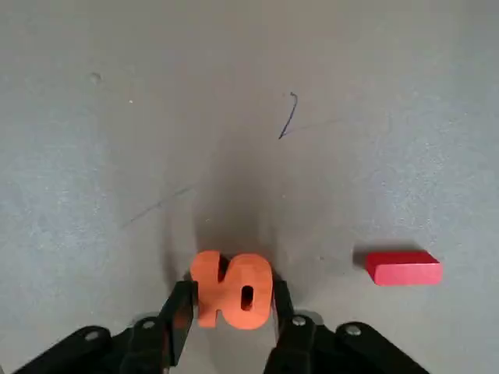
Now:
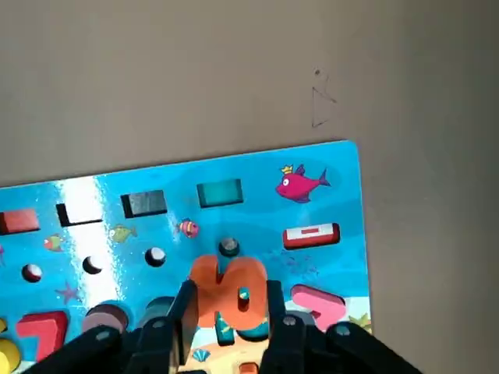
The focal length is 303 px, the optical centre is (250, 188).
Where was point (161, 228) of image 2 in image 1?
out of view
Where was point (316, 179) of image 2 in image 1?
out of view
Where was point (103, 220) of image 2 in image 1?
out of view
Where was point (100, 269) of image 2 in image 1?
out of view
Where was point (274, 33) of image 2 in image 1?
out of view
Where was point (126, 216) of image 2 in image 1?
out of view
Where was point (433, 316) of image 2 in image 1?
out of view
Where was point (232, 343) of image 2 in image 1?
out of view
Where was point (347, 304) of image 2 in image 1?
out of view
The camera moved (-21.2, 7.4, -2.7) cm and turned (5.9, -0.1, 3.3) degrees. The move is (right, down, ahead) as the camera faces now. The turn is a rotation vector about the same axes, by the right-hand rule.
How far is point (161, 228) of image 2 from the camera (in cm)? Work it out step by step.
Match in image 1: out of view, so can't triangulate
Depth by eye ≈ 18.1 cm
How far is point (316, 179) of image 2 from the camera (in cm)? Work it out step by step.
Match in image 1: out of view, so can't triangulate
Depth by eye ≈ 17.6 cm
